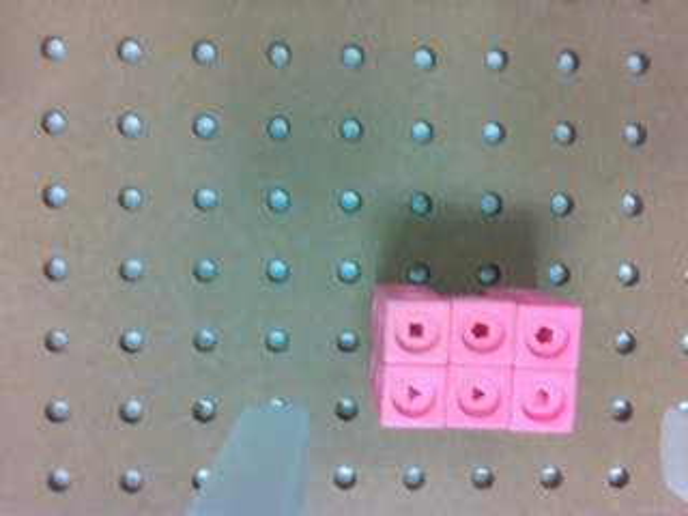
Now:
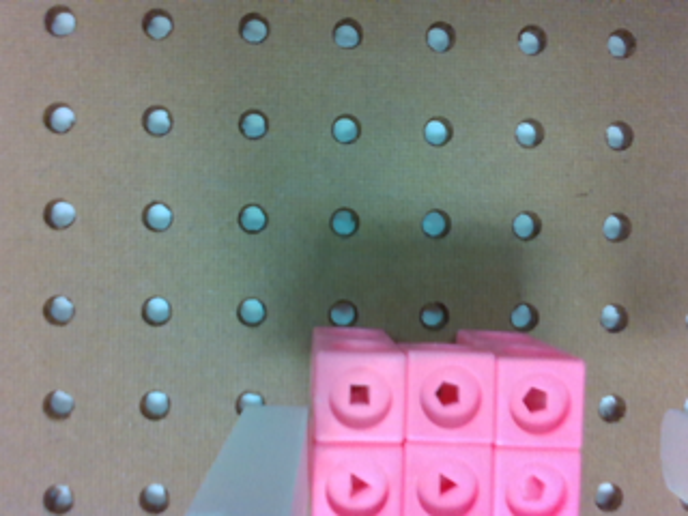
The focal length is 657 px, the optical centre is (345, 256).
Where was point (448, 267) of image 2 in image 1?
[500, 237]
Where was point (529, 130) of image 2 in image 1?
[565, 130]
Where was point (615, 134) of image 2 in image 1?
[633, 133]
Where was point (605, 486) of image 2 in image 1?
[619, 403]
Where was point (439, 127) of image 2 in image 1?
[495, 129]
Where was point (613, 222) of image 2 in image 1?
[629, 201]
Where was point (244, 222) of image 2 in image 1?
[345, 203]
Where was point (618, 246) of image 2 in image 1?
[633, 219]
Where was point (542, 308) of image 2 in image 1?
[573, 267]
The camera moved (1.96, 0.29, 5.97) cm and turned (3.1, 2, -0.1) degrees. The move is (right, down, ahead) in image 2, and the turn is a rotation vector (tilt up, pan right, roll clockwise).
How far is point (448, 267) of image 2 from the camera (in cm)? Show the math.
Same point in image 1: (500, 237)
Lens distortion: small
Without the rotation = (500, 237) rotated by (-3.1, -2, 0.1) degrees = (476, 273)
Disparity in x = 476 − 448 = 28 px
Pixels from centre = 476 − 345 = 131 px
Depth = (focal length × move right − pixels from centre × move ahead) ÷ disparity = (657 × 1.96 − 131 × 5.97) ÷ 28 = (1287.72 − 782.07) ÷ 28 = 505.65 ÷ 28 = 18.1 cm
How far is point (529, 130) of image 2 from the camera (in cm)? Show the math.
Same point in image 1: (565, 130)
Lens distortion: small
Without the rotation = (565, 130) rotated by (-3.1, -2, 0.1) degrees = (538, 168)
Disparity in y = 168 − 130 = 38 px
Pixels from centre = 168 − 256 = -88 px
Depth = (focal length × move down − pixels from centre × move ahead) ÷ disparity = (657 × 0.29 − (-88) × 5.97) ÷ 38 = (190.53 − (-525.36)) ÷ 38 = 715.89 ÷ 38 = 18.8 cm
